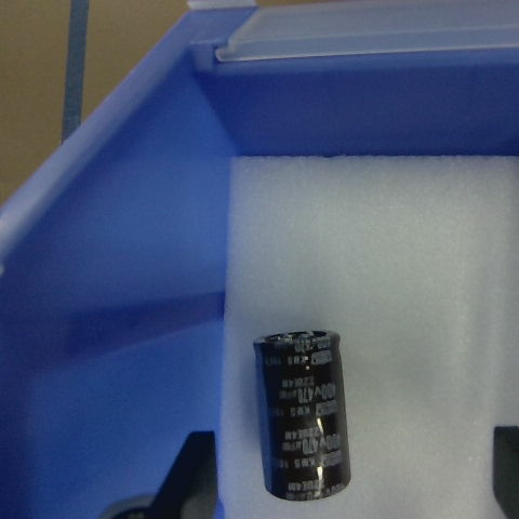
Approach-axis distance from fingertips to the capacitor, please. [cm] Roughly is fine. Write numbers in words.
two centimetres
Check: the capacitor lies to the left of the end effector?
yes
